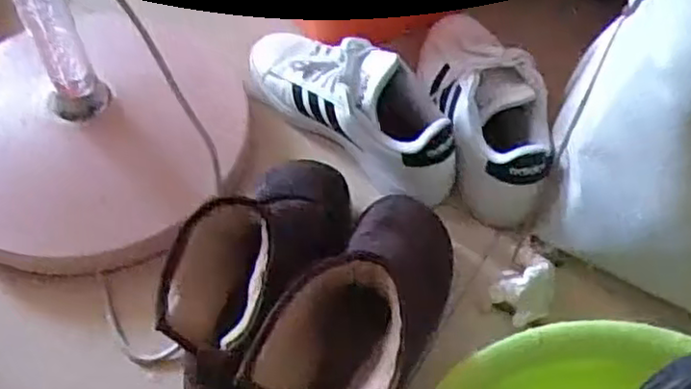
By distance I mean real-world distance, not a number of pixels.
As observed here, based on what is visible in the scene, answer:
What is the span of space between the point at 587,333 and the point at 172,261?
30.2 cm

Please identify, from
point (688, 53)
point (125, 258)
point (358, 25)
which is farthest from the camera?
point (358, 25)

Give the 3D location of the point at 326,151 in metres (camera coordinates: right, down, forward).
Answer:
(-0.021, -0.047, 0.755)

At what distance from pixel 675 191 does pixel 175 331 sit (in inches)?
14.85

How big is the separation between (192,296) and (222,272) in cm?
2.9

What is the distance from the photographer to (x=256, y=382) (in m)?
0.46

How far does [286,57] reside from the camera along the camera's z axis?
76.4 cm

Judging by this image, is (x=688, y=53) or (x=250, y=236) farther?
(x=250, y=236)

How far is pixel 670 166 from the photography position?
502 mm

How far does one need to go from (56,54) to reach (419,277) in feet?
1.31

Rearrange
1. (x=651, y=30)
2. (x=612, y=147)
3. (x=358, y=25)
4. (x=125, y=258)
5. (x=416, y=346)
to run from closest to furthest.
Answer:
(x=651, y=30) → (x=612, y=147) → (x=416, y=346) → (x=125, y=258) → (x=358, y=25)

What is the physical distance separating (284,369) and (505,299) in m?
0.27

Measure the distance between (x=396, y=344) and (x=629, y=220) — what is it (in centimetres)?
24.1

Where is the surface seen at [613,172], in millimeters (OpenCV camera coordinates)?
(223, -18, 574)

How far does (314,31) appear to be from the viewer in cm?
85.5

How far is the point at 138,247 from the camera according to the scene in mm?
697

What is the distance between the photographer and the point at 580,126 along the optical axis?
626 millimetres

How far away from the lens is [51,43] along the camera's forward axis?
63.8 cm

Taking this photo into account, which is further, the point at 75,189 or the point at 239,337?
the point at 75,189

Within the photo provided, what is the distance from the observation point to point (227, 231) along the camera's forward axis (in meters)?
0.52

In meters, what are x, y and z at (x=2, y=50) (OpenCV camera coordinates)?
(-0.368, -0.154, 0.740)

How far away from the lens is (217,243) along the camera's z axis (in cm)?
51.6

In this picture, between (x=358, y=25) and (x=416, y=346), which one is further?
(x=358, y=25)
